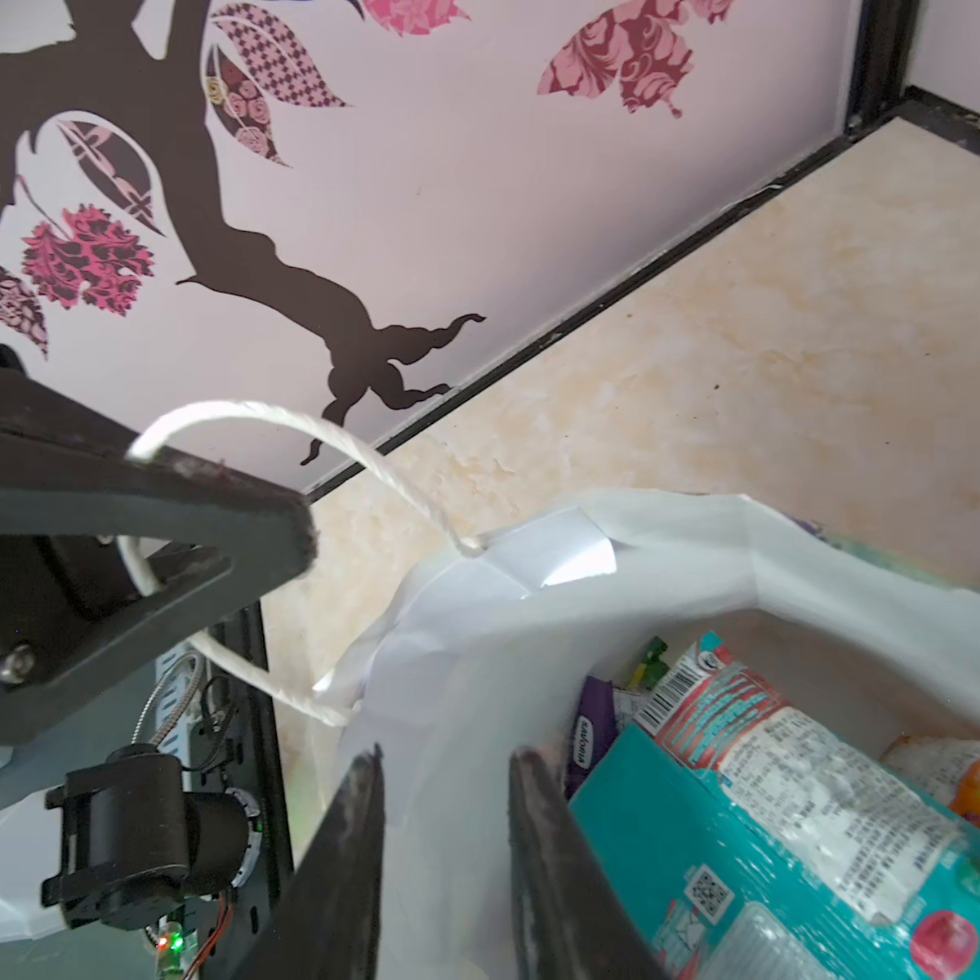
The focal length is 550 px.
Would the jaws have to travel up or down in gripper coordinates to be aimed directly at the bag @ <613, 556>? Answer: Down.
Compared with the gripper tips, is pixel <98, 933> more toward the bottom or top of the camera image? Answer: Bottom.
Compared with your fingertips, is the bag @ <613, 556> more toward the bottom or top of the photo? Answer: Top.
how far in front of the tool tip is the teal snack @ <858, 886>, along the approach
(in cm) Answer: Approximately 3.5 cm.
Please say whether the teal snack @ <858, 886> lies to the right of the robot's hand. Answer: Yes.
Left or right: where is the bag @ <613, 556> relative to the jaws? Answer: Right.
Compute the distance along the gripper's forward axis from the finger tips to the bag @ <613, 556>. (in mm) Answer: Approximately 91 mm.
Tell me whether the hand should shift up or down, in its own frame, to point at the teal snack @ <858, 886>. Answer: Down.
